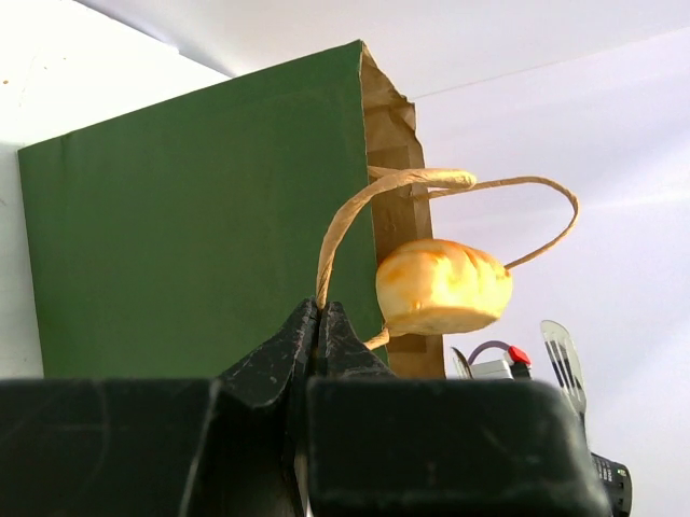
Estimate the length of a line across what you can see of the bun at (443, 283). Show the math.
True size: about 4.3 cm
Edge pixels: (443, 240), (445, 332)
Size in the image = sqrt((445 - 443)^2 + (332 - 240)^2) = 92 px
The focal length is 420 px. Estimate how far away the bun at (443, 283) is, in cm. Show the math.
Distance = focal length * true size / size in the image = 420 * 4.3 / 92 = 19.6 cm
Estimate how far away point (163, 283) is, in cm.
24.4
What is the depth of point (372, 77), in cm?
22.7
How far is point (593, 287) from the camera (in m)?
0.712
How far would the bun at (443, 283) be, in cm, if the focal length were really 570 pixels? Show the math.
Distance = focal length * true size / size in the image = 570 * 4.3 / 92 = 26.6 cm
